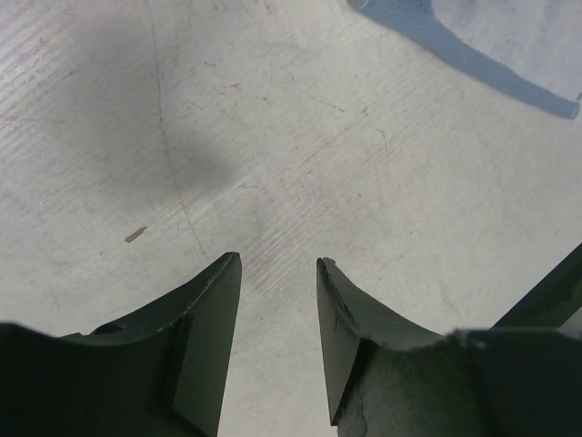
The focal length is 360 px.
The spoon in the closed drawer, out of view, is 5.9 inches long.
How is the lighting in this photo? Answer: The lighting is soft and rather dim, with a blurry shadow on the upper left of the surface.
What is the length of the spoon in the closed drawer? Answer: 5.9 inches
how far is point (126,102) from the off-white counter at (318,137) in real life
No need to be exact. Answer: 101 millimeters
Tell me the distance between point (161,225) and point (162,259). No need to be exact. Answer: 20 millimeters
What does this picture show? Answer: A pale, scratched flat surface seen from above, with two dark gripper fingers at the bottom, a blue-grey edged item at the upper right and a dark green object at the right edge.
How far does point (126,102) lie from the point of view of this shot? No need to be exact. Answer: 157 millimeters
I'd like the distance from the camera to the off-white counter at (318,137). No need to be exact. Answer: 205 millimeters
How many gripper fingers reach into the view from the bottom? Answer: Two
